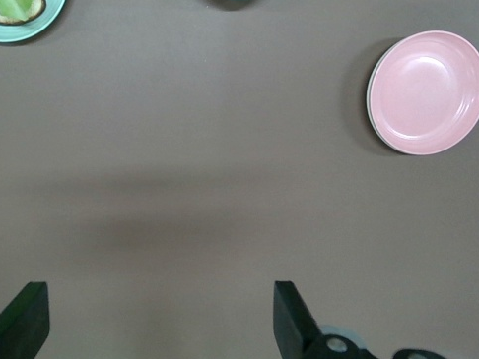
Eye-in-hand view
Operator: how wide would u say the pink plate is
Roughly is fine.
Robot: roughly 20 centimetres
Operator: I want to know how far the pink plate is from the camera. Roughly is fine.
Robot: roughly 62 centimetres
